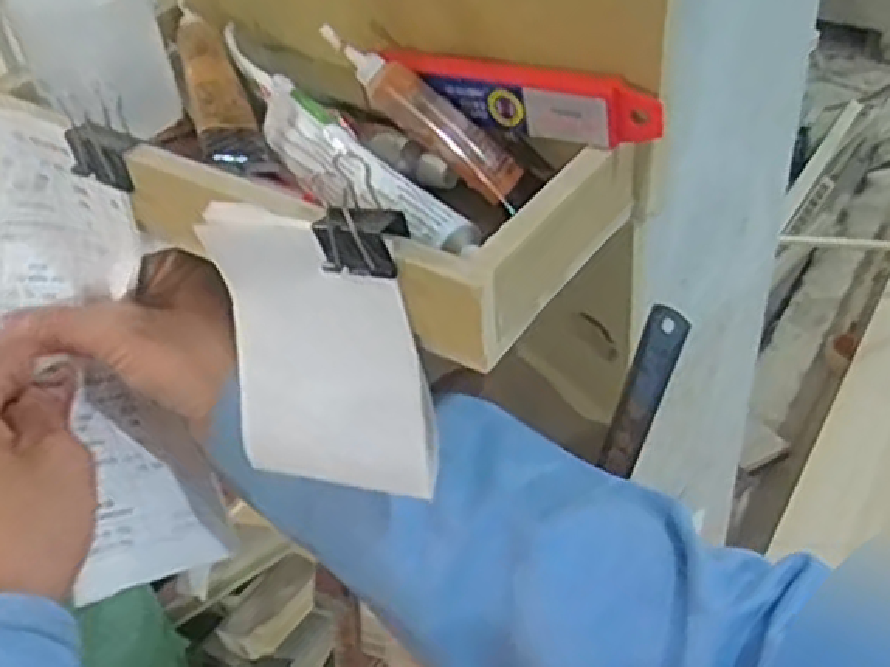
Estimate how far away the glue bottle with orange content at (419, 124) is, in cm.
37.2
